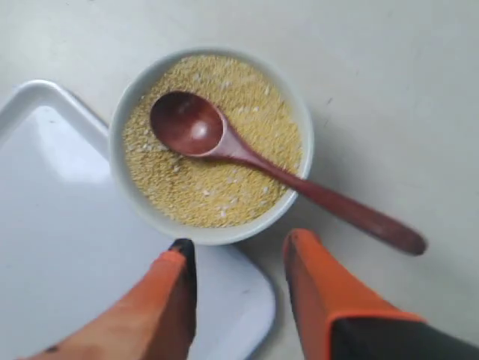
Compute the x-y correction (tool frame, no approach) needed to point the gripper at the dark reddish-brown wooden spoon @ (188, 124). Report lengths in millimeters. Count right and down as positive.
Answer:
(-31, -17)
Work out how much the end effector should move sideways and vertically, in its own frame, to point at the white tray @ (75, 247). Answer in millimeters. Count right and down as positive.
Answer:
(-122, 82)
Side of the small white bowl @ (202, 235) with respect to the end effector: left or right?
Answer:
left
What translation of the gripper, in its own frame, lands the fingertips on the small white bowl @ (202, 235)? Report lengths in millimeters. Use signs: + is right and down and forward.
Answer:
(-22, 41, 88)
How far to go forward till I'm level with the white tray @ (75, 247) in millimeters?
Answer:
140
